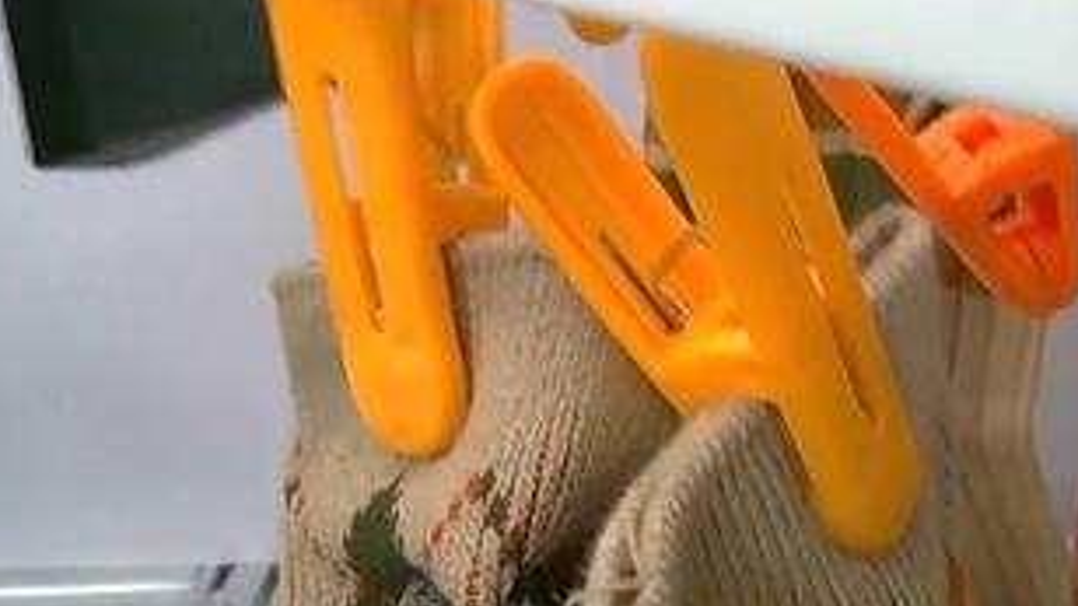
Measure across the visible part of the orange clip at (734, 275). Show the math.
Actual span ~ 2.4 cm
Edges: (632, 355), (832, 201)
Span in pixels = sqrt((832 - 632)**2 + (355 - 201)**2) = 252 px
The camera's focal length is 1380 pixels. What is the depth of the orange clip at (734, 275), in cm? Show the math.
Distance from the camera = focal length * actual span / span in pixels = 1380 * 2.4 / 252 = 13.1 cm
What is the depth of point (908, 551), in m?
0.144
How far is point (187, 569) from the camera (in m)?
0.712
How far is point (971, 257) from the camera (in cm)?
16.4
